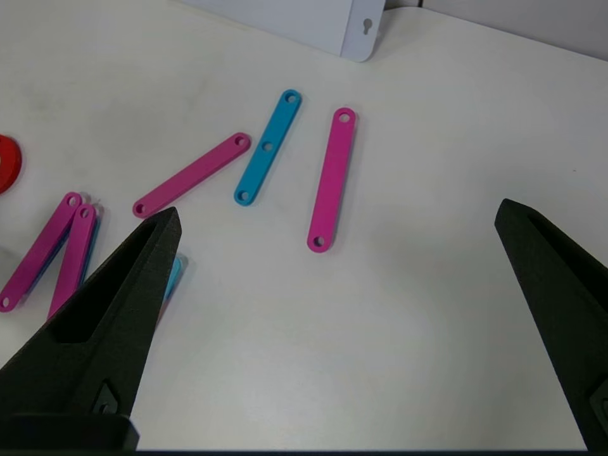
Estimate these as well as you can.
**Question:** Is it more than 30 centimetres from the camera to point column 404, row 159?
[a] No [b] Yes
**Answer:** b

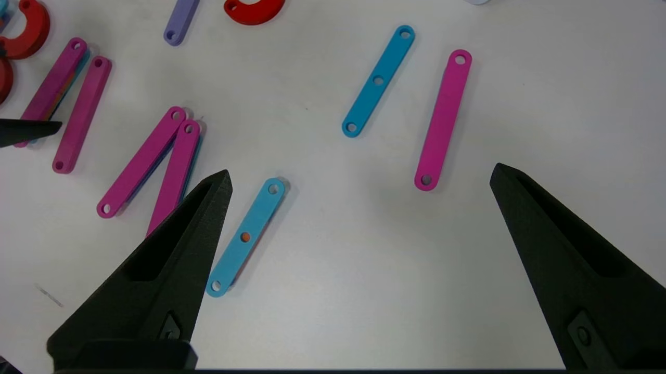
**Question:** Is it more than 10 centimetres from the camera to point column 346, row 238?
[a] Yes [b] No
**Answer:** a

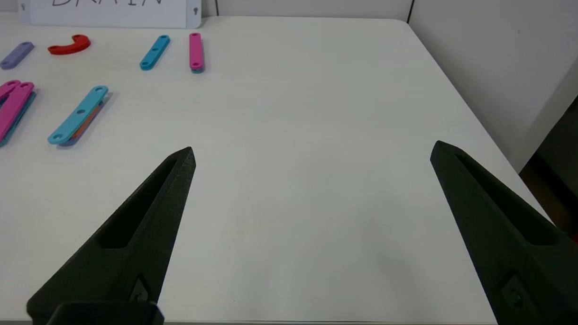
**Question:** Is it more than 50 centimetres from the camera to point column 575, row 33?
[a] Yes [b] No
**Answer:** b

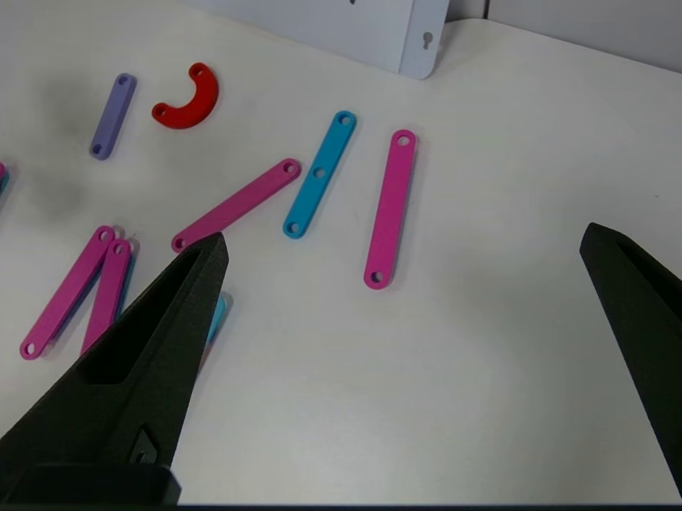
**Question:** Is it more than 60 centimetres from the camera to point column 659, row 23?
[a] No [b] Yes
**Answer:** a

